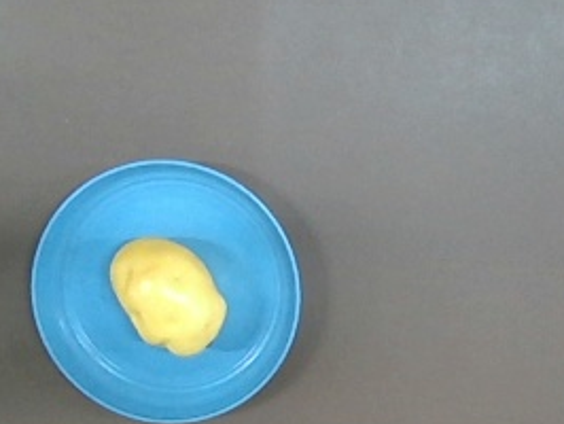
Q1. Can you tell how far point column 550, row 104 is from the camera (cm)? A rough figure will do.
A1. about 59cm

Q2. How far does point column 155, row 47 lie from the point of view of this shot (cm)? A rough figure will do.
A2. about 61cm

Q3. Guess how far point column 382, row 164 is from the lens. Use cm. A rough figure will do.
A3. about 61cm

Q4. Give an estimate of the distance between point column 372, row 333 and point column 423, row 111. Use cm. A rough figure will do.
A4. about 17cm

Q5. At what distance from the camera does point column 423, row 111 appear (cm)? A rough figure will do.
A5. about 60cm

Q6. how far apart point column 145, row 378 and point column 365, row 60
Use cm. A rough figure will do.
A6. about 29cm

